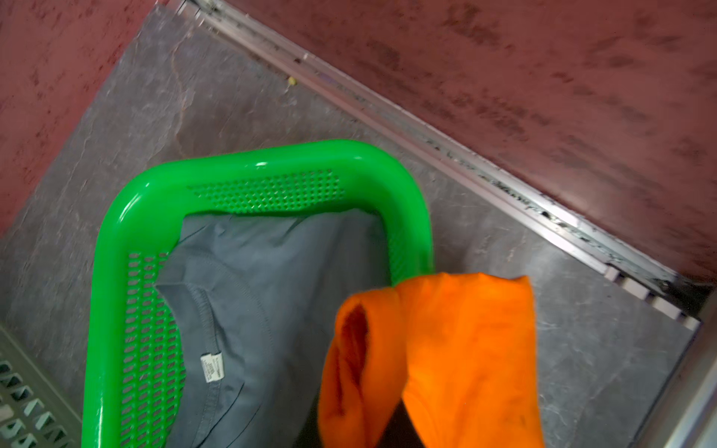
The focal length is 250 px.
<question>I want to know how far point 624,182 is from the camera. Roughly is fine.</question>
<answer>0.21 meters.</answer>
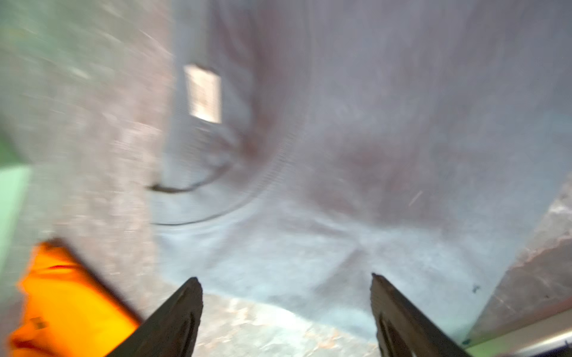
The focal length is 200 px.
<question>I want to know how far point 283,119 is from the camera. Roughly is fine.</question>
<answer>0.13 meters.</answer>
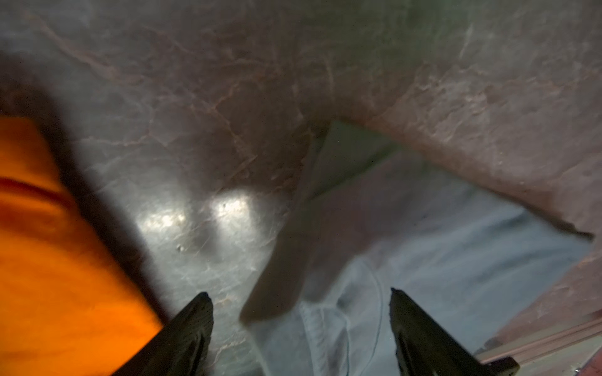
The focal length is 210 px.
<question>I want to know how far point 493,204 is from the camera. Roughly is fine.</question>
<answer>0.13 meters.</answer>
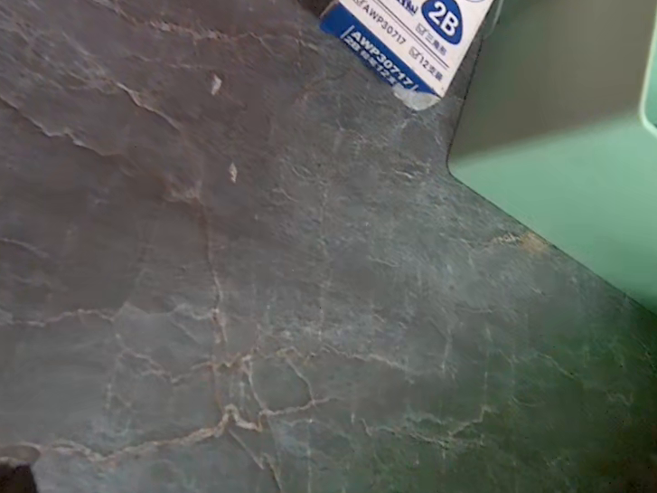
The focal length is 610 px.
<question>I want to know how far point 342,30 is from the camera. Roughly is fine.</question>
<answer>0.20 meters.</answer>
